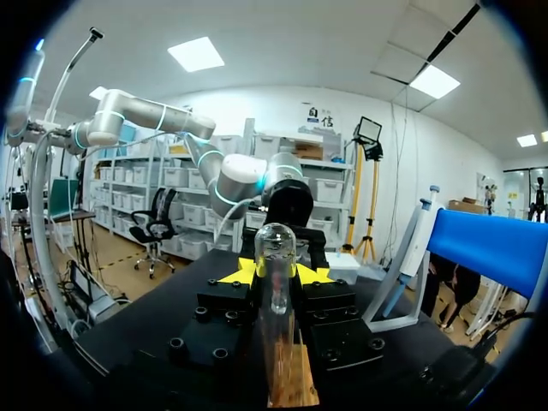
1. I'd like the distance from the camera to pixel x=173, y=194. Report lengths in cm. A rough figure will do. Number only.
170
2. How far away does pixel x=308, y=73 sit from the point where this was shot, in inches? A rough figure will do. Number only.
77
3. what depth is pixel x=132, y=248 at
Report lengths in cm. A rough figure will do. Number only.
196
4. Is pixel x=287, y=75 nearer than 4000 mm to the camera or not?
yep
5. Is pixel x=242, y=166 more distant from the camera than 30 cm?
yep
